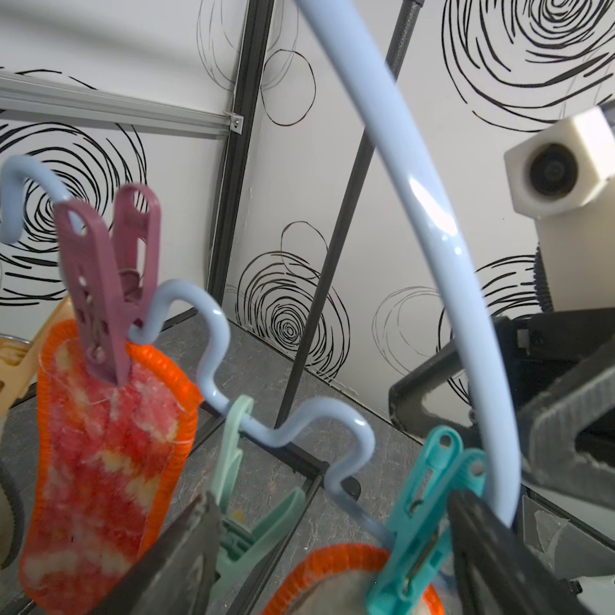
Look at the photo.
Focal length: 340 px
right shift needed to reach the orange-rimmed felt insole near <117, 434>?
nope

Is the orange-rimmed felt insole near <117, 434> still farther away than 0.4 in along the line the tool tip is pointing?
yep

